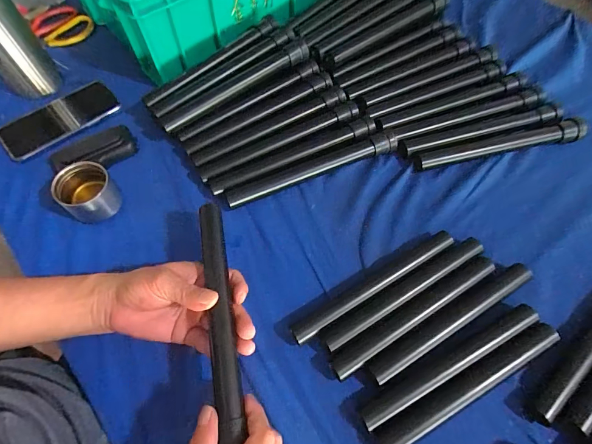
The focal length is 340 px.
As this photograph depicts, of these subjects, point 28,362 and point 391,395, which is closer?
point 391,395

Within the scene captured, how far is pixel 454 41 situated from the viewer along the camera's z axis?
570mm

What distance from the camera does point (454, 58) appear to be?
553 millimetres

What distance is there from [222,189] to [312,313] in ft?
0.65

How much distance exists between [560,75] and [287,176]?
50.1 centimetres

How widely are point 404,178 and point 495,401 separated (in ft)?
0.90

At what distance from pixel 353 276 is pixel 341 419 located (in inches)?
5.91

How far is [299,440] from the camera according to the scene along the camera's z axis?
324 mm

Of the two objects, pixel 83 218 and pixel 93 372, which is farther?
pixel 83 218

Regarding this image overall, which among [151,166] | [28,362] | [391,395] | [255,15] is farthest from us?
[255,15]

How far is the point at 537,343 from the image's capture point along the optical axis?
13.88 inches

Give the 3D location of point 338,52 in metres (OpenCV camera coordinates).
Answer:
(0.067, -0.270, 0.537)

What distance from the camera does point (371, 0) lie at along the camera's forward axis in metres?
0.58

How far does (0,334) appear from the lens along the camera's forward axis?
0.32 meters

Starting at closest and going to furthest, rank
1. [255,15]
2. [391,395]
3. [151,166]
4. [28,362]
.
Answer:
1. [391,395]
2. [28,362]
3. [151,166]
4. [255,15]

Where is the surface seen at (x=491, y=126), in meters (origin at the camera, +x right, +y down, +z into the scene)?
(0.286, -0.139, 0.493)

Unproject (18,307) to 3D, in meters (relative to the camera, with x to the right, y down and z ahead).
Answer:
(-0.265, 0.081, 0.322)

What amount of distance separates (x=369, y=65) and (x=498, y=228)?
0.32m

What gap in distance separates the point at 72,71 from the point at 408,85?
0.54m

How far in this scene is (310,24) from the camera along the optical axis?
1.808ft

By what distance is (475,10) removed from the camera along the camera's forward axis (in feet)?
2.06

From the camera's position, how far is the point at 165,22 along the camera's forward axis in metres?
0.46

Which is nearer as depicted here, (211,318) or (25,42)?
(211,318)
